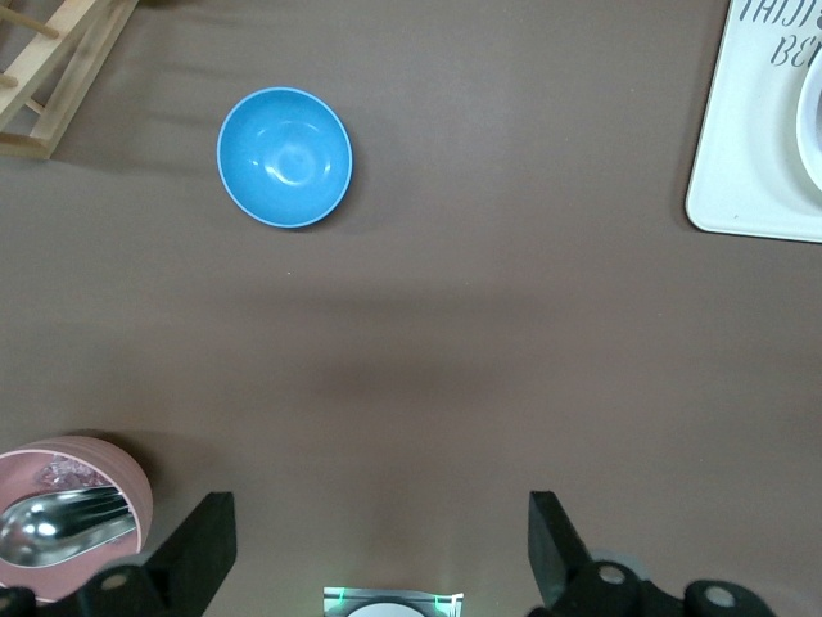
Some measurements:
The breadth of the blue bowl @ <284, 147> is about 13.3 cm.
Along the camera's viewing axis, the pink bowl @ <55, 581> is 57.8 cm out.
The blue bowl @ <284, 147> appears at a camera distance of 52.4 cm.
